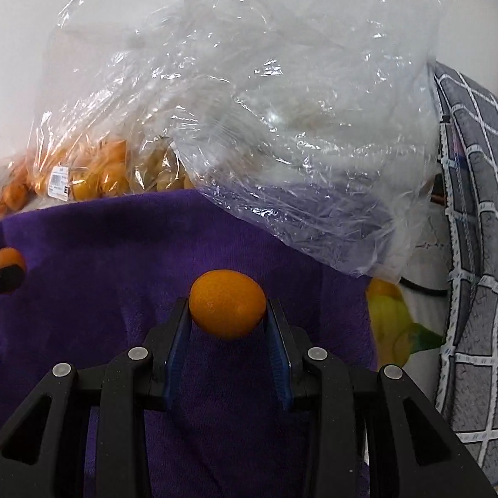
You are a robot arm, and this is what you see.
**Question:** Quick one: is the larger orange @ (228, 304) under 0.01 m wide? Answer yes or no.
**Answer:** no

**Question:** Which sits closer to the camera, the larger orange @ (228, 304) or the purple towel, in this frame?
**Answer:** the larger orange

**Question:** What distance is there between the larger orange @ (228, 304) and the purple towel @ (109, 267)?
**Answer:** 0.114 m

